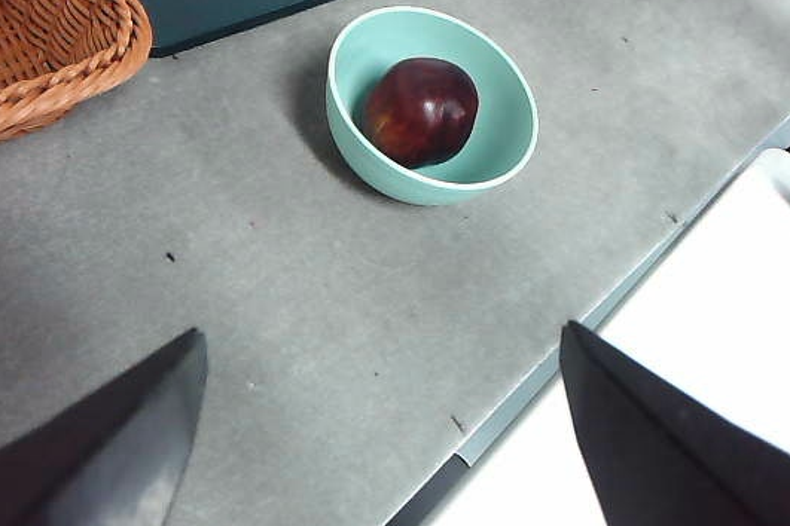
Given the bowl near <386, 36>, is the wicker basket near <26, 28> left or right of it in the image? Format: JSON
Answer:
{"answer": "left"}
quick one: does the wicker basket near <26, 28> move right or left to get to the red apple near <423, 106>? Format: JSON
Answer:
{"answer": "right"}
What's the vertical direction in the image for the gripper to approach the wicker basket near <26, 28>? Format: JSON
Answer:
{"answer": "up"}
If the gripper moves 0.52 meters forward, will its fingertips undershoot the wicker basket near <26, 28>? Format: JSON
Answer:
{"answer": false}
